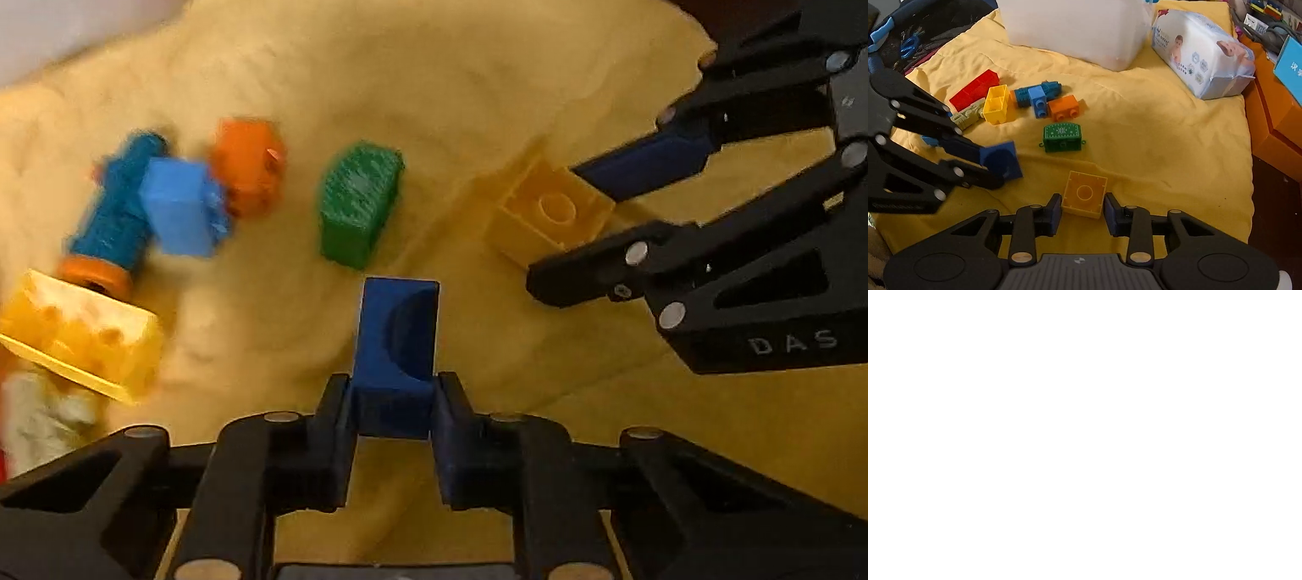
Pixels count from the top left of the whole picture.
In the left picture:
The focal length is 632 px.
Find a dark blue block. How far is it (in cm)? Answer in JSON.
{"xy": [397, 357], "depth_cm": 14.2}
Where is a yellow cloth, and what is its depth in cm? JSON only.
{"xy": [479, 51], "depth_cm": 26.9}
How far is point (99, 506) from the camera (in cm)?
7.1
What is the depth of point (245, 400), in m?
0.18
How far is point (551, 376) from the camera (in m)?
0.19
